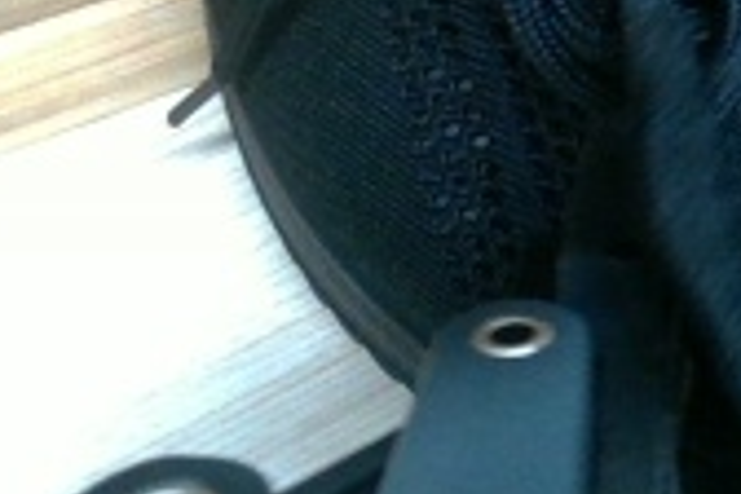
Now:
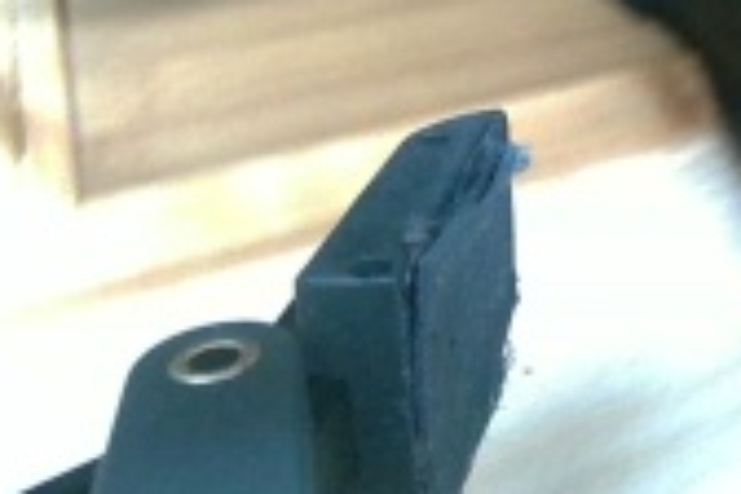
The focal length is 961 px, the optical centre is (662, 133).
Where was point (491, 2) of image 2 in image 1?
out of view
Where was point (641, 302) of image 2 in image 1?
[179, 266]
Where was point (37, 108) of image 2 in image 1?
out of view
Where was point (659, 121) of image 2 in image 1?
hidden
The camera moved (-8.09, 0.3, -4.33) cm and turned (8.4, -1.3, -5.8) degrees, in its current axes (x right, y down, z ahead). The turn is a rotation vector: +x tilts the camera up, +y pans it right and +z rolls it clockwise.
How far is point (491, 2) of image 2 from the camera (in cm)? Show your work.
Same point in image 1: out of view, so can't triangulate
Depth by eye ≈ 26.2 cm
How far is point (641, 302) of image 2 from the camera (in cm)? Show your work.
Same point in image 1: (179, 266)
Lens distortion: small
Without the rotation = (179, 266) rotated by (-8.4, 1.3, 5.8) degrees = (175, 361)
Disparity in x = 175 − 641 = -466 px
Pixels from centre = 175 − 662 = -487 px
Depth = (focal length × move right − pixels from centre × move ahead) / disparity = (961 × (-8.09) − (-487) × (-4.33)) / (-466) = (-7774.49 − 2108.71) / (-466) = -9883.2 / (-466) = 21.2 cm
